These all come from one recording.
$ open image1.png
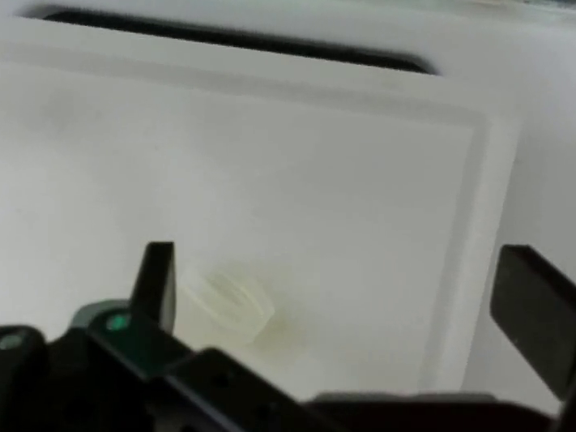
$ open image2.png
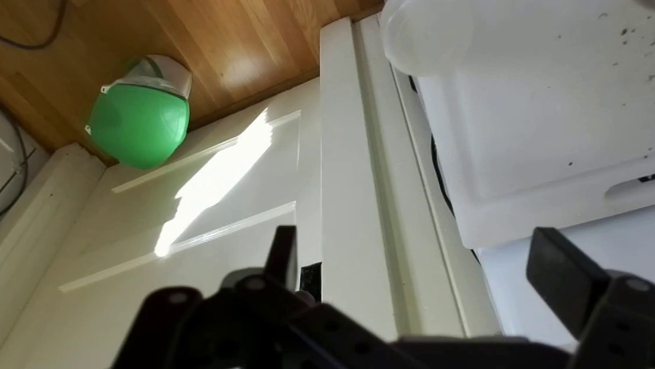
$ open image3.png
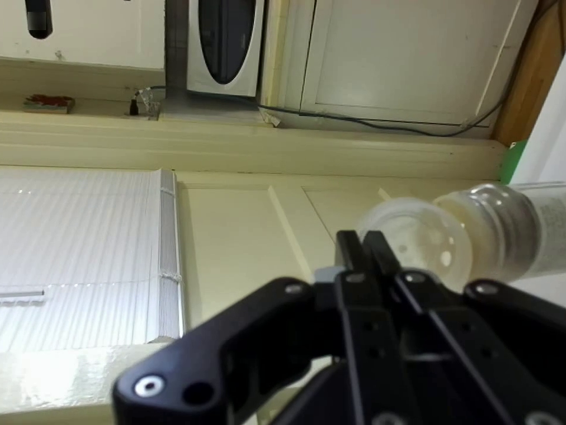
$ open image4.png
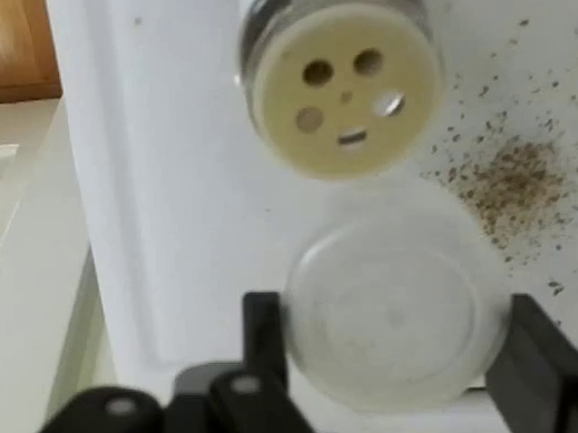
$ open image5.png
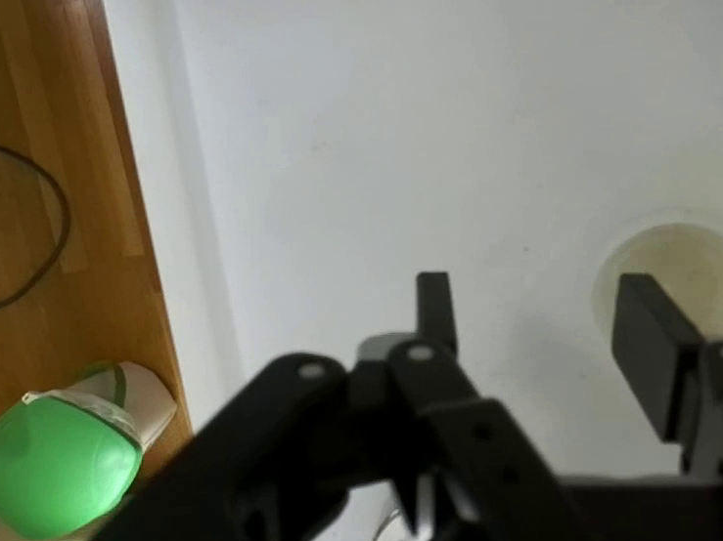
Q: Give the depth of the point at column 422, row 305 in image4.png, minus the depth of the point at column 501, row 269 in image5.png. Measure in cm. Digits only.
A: -4.4
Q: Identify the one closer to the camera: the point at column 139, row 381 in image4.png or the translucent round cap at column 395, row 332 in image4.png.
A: translucent round cap at column 395, row 332 in image4.png
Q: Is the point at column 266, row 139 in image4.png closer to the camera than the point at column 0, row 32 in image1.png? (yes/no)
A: Yes.
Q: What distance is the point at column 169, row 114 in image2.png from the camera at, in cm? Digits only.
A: 114.9
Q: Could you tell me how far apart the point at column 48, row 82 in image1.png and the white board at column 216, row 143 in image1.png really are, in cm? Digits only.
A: 8.6
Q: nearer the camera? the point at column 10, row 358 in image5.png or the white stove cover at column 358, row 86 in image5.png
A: white stove cover at column 358, row 86 in image5.png
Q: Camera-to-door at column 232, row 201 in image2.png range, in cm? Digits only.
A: 103.7
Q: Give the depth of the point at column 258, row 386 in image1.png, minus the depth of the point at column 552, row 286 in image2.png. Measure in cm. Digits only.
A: -5.0
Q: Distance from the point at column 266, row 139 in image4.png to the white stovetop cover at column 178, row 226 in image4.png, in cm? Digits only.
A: 14.7
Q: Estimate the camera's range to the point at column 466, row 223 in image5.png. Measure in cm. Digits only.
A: 19.7
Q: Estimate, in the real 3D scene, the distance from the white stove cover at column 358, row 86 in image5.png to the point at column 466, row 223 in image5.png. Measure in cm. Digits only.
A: 4.8
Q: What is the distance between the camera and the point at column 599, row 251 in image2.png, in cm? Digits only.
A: 34.2
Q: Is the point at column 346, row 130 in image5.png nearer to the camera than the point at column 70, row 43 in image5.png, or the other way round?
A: point at column 346, row 130 in image5.png
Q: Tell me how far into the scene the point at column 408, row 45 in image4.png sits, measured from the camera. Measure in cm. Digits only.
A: 16.6
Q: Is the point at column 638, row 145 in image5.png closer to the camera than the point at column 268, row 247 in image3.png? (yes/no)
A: Yes.
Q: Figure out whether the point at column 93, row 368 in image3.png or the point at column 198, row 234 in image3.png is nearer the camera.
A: point at column 93, row 368 in image3.png
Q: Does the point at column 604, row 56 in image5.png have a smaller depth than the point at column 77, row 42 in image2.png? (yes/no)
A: Yes.
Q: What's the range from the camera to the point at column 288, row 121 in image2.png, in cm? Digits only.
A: 119.6
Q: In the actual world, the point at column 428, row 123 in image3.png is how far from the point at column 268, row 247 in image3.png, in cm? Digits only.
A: 99.1
